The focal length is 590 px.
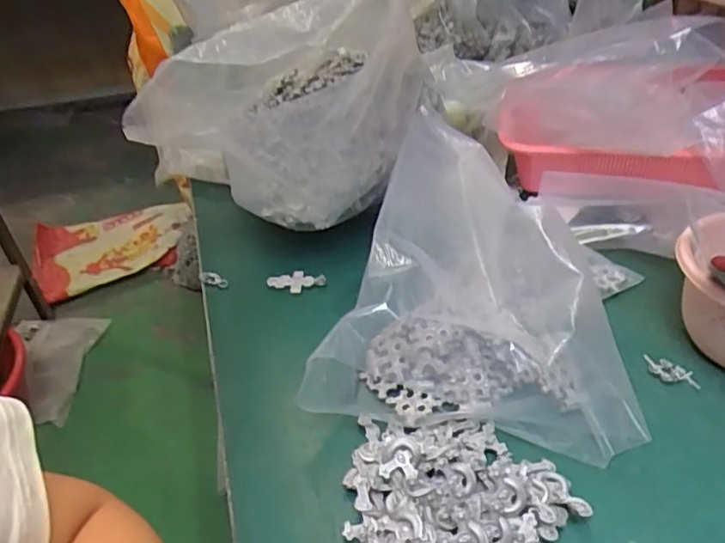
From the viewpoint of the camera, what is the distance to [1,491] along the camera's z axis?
277 millimetres

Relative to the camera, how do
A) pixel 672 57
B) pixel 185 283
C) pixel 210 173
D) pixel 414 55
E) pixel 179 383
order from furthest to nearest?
pixel 185 283 → pixel 179 383 → pixel 210 173 → pixel 414 55 → pixel 672 57

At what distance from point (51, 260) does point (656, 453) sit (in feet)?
6.68

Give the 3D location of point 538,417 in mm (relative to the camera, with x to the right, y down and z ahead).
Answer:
(132, 110, 440)

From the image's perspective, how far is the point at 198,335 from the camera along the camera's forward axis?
5.372 ft

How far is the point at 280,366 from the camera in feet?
1.71

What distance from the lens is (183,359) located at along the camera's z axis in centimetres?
157.5

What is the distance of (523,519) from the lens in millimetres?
363

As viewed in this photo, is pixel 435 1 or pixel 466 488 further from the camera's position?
pixel 435 1

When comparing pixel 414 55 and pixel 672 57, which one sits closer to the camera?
pixel 672 57

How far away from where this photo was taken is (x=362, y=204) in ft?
2.07

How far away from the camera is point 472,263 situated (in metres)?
0.54

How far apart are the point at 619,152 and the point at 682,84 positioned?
0.09m

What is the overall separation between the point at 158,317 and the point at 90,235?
0.62m

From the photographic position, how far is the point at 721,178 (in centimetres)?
59.6

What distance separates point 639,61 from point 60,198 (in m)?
2.58

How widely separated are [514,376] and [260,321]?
0.25 metres

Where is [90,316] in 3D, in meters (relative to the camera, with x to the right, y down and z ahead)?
(-0.833, 0.138, 1.799)

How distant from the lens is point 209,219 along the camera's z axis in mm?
711

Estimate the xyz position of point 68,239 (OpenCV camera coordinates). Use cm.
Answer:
(-107.5, -11.8, 214.4)

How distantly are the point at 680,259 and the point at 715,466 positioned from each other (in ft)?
0.51

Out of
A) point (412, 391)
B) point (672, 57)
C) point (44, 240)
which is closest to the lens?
point (412, 391)

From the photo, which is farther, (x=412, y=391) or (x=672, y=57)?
(x=672, y=57)
